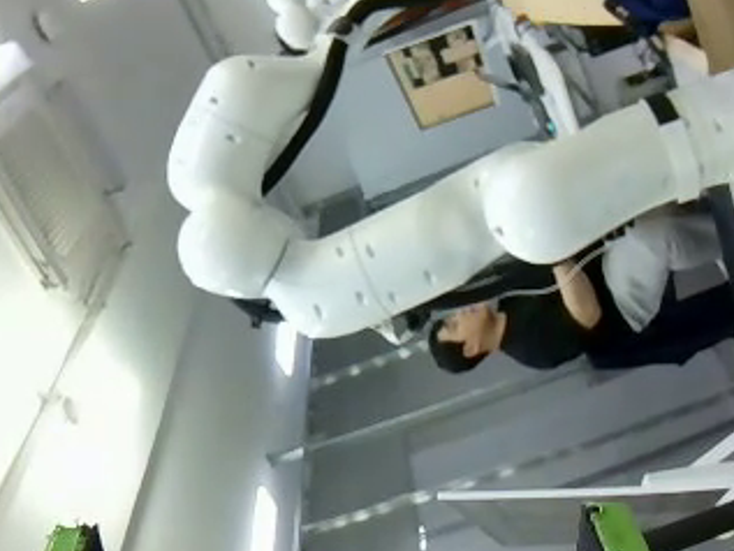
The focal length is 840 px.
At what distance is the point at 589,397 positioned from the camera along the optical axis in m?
3.909

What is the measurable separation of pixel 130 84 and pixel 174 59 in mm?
811

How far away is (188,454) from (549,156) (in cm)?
274.9

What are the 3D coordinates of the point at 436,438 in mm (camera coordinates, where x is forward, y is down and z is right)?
(3994, 778, 339)

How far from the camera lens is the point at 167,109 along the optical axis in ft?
14.456

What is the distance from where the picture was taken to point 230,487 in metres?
3.491

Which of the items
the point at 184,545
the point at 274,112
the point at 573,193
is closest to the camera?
the point at 573,193

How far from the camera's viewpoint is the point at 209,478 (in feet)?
11.104

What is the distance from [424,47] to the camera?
3.145 metres

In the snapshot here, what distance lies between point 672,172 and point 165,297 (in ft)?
9.894

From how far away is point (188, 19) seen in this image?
5.333 m

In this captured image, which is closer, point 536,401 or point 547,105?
point 547,105

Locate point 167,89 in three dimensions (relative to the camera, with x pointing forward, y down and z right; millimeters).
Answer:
(4533, -1046, -1092)

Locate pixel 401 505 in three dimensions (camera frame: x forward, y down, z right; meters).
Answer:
(3.659, 1.020, 0.164)

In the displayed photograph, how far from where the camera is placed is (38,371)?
2.575m

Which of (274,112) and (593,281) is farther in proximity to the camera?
(593,281)

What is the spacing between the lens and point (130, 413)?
9.810 ft

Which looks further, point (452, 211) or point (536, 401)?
point (536, 401)

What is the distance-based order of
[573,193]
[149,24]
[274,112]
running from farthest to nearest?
[149,24]
[274,112]
[573,193]

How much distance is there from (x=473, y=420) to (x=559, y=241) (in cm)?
329.7

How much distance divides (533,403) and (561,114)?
189.5 cm

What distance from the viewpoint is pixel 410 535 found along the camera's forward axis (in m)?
3.503

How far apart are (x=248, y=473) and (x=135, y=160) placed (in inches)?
60.73
